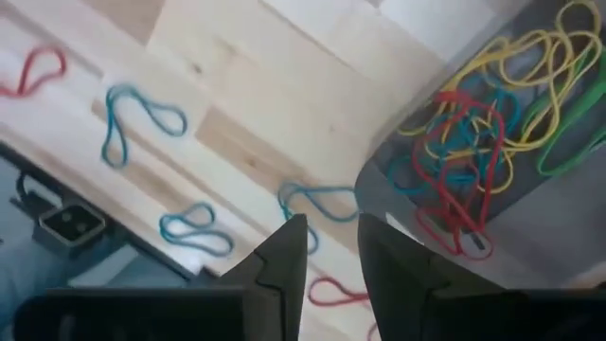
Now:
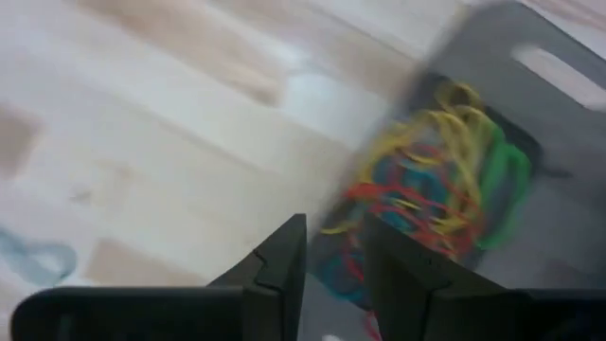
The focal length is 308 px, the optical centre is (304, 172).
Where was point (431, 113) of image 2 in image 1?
[539, 31]
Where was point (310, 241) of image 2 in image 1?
[384, 138]
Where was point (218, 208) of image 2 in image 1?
[309, 96]
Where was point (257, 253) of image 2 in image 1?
on the gripper
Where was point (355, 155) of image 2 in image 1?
[445, 65]
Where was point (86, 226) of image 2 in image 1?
[198, 95]
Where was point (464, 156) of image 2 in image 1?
[557, 83]
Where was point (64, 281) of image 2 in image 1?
[179, 137]
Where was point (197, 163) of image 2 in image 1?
[296, 51]
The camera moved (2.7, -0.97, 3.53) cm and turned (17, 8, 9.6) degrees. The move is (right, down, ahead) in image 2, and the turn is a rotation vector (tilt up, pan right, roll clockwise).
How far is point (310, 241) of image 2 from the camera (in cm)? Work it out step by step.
Same point in image 1: (384, 138)
Lens distortion: small
With the camera's turn undone = (384, 138) rotated by (-17, -8, -9.6) degrees = (341, 220)
Shift in x = 341 - 310 = 31 px
Pixels from centre = 341 - 304 = 37 px
Depth = (focal length * move right - pixels from centre * move ahead) / shift = (308 * 2.7 - 37 * 3.53) / 31 = (831.6 - 130.61) / 31 = 700.99 / 31 = 22.6 cm
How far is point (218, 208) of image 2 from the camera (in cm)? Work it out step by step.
Same point in image 1: (309, 96)
Lens distortion: small
With the camera's turn undone = (309, 96) rotated by (-17, -8, -9.6) degrees = (261, 192)
Shift in x = 261 - 218 = 43 px
Pixels from centre = 261 - 304 = -43 px
Depth = (focal length * move right - pixels from centre * move ahead) / shift = (308 * 2.7 - (-43) * 3.53) / 43 = (831.6 - (-151.79)) / 43 = 983.39 / 43 = 22.9 cm
